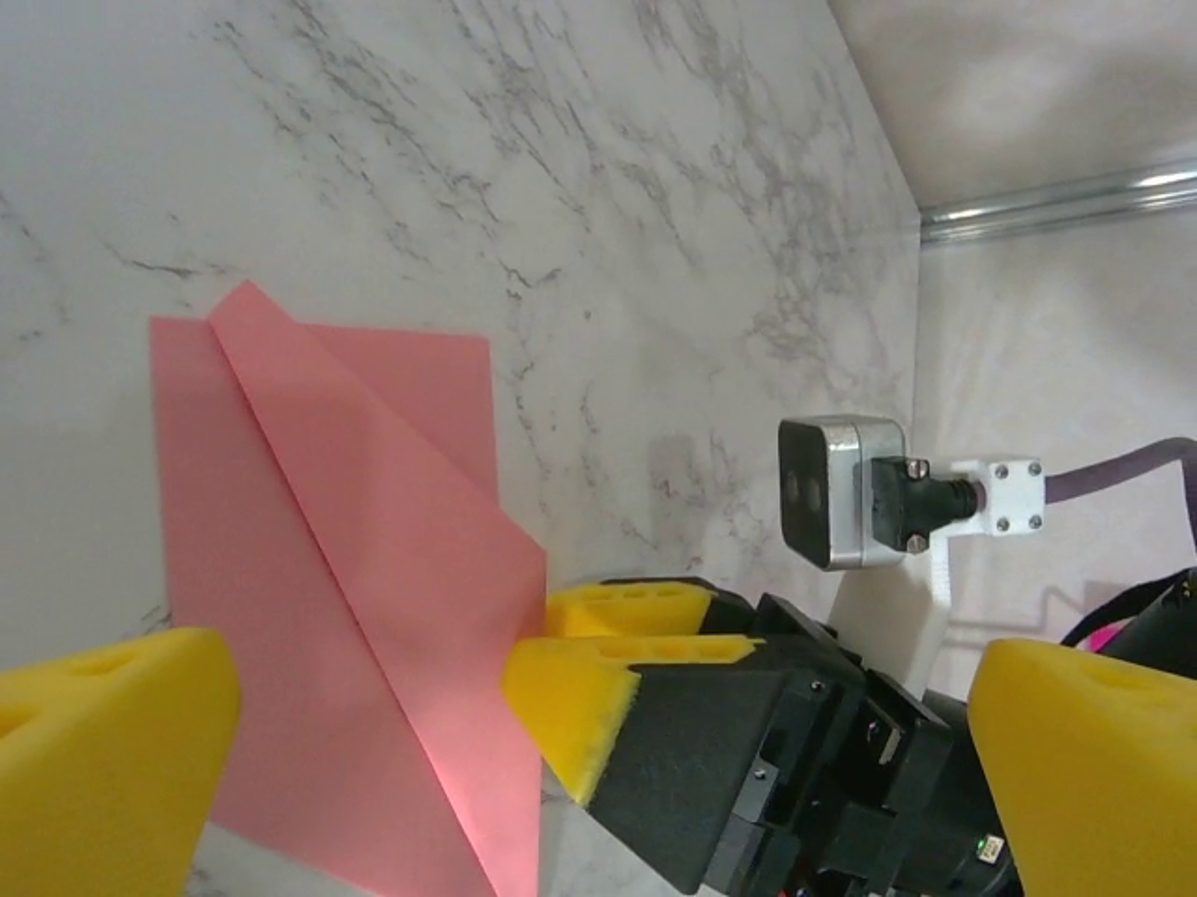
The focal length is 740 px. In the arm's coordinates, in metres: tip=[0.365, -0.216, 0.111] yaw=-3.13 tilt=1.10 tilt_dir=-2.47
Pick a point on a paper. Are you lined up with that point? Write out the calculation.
Paper: pixel (356, 570)
Where the gripper would land if lowered straight down: (203, 601)
Offset right in the picture: about 0.037 m
Offset up in the picture: about 0.004 m
Picture right, in the arm's axes = (cos(yaw), sin(yaw)) = (cos(-3.13), sin(-3.13)) = (-1.000, -0.012)
Picture up, in the arm's axes = (-sin(yaw), cos(yaw)) = (0.012, -1.000)
Move = offset right * picture right + offset up * picture up = 0.037 * (-1.000, -0.012) + 0.004 * (0.012, -1.000) = (-0.037, -0.004) m
Goal = tip + move = (0.365, -0.216) + (-0.037, -0.004) = (0.328, -0.220) m
Length of the move = sqrt((-0.037)^2 + (-0.004)^2) = 0.037 m
Lined up (within 0.02 m)? 0.037 >= 0.02, so no
